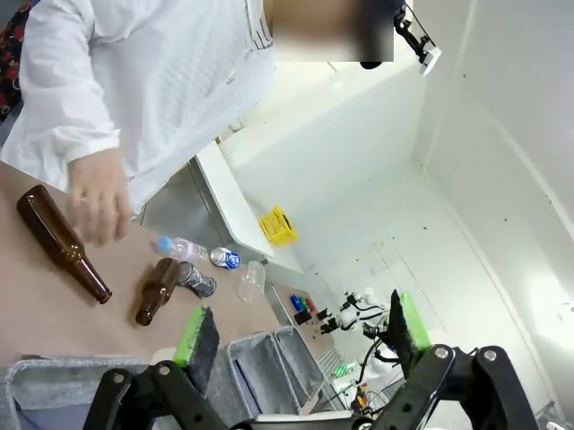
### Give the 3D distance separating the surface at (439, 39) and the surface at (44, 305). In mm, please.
Somewhere around 2398 millimetres.

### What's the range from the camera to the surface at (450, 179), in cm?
The surface at (450, 179) sits about 297.4 centimetres away.

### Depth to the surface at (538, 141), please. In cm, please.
Depth: 153.9 centimetres.

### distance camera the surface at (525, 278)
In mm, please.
Looks like 2515 millimetres.

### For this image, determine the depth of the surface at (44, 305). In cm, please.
32.5 centimetres from the camera.

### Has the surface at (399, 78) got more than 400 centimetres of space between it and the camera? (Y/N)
N

